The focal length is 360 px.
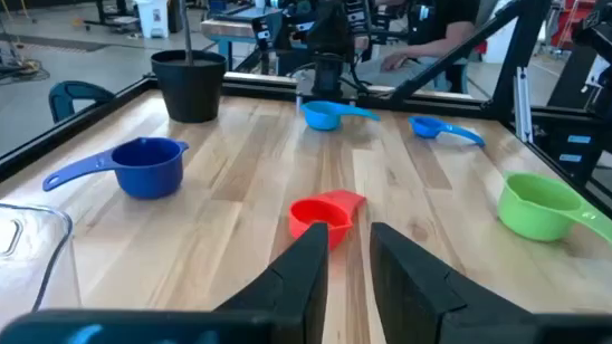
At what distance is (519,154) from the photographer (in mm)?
594

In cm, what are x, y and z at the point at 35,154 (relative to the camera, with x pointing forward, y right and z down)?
(47.3, -34.5, -2.2)

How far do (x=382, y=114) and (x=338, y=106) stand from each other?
0.128 m

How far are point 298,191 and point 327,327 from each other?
0.650ft

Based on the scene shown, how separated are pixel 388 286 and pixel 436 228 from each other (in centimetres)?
33.8

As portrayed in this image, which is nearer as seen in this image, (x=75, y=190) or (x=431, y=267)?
(x=431, y=267)

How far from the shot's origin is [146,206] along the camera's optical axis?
0.403 m

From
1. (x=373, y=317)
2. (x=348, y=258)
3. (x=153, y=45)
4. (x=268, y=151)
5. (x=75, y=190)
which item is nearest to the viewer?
(x=373, y=317)

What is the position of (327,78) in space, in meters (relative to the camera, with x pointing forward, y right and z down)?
(0.716, 0.044, -0.184)

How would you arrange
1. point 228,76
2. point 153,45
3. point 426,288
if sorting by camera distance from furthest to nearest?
point 153,45 > point 228,76 > point 426,288

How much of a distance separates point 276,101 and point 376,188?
361mm

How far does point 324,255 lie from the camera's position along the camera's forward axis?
0.271 ft

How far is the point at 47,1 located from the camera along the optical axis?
15.517 ft

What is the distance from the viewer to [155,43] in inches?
188.73

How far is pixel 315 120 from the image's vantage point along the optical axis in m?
0.613

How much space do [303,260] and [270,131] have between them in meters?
0.542

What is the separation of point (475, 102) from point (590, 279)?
510mm

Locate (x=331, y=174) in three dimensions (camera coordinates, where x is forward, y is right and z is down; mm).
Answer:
(490, 35, 4)

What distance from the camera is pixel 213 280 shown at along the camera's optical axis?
31.2cm

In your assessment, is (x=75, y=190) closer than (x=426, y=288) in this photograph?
No

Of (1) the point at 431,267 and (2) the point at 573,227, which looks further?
(2) the point at 573,227

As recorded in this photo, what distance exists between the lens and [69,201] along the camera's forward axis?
1.315 feet

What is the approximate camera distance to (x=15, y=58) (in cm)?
359.4
